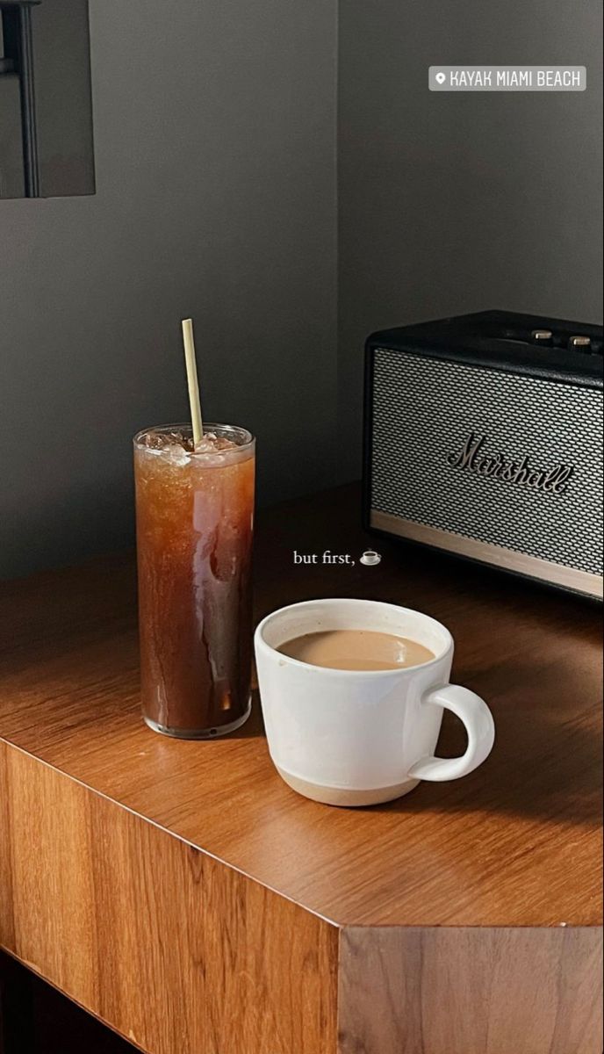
the unglazed clay base of mug at x=345, y=792 depth estimate - 1079 millimeters
Euclidean the unglazed clay base of mug at x=345, y=792–the gold trim on speaker at x=490, y=553 - 213 millimeters
nearer item, the speaker grille vs the surface at x=486, y=878 - The surface at x=486, y=878
the gold trim on speaker camera range - 1218 millimeters
depth of the white ceramic mug at x=362, y=707 - 1061 millimeters
the surface at x=426, y=291 depth value - 1267 millimeters
depth at the surface at x=590, y=108 - 1119 millimeters
